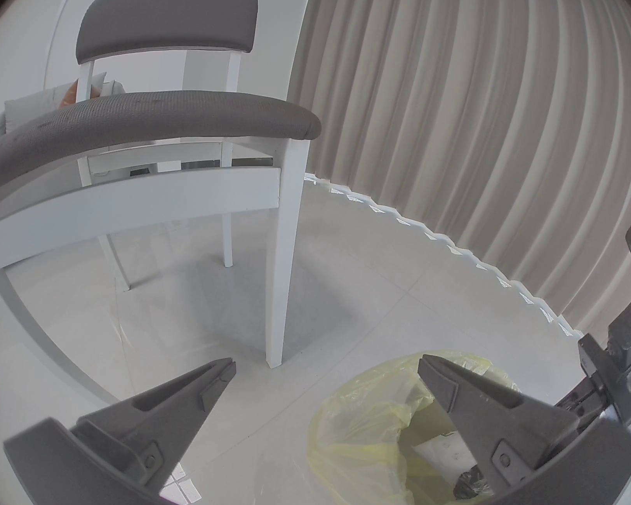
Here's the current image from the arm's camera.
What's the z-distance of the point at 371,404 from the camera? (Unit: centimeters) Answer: 16
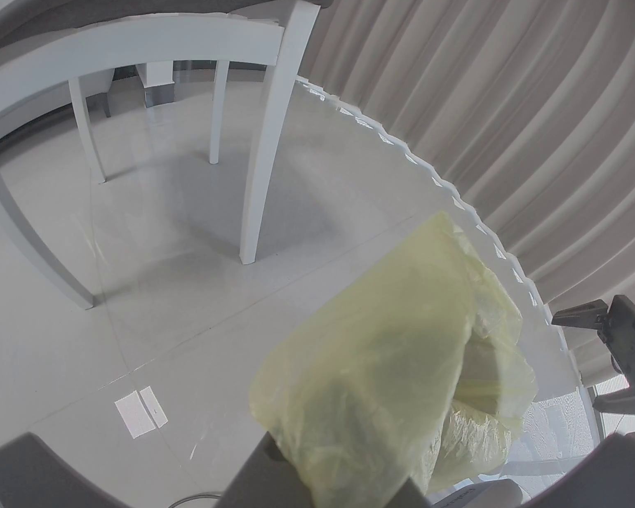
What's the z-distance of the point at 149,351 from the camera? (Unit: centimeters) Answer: 28
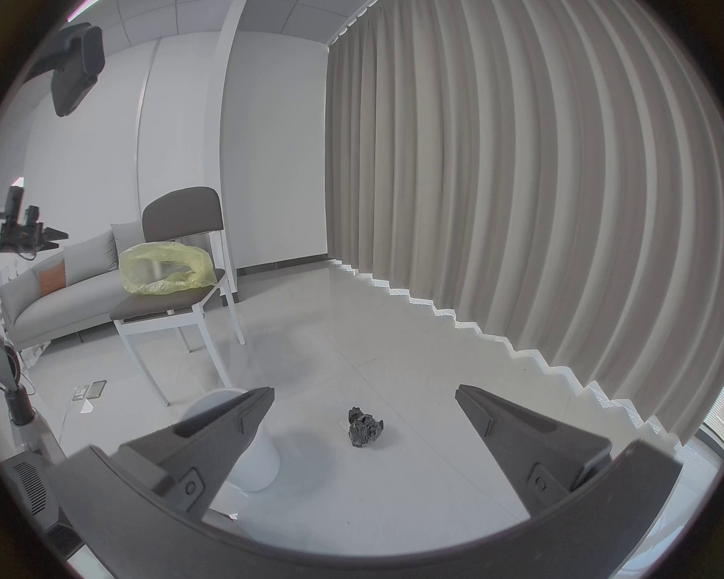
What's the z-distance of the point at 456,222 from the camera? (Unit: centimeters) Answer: 106
